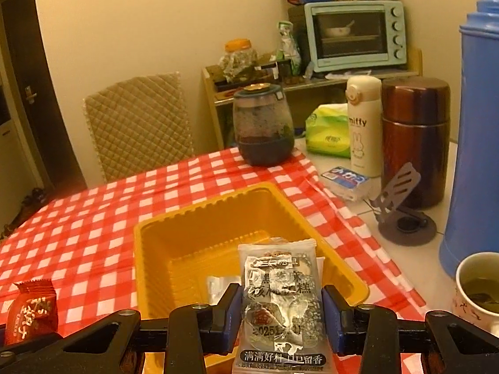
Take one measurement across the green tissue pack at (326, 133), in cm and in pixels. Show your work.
Real size ≈ 11.3 cm
Opposite edges: (325, 104), (328, 155)
Size in the image = √((328 - 325)² + (155 - 104)²) = 51 px
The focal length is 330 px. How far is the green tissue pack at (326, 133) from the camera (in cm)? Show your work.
Distance = focal length × real size / size in the image = 330 × 11.3 / 51 = 73.1 cm
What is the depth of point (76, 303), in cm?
40.4
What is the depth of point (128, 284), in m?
0.430
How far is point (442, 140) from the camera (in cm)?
44.0
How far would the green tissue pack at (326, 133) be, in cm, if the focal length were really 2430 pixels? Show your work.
Distance = focal length × real size / size in the image = 2430 × 11.3 / 51 = 538.4 cm
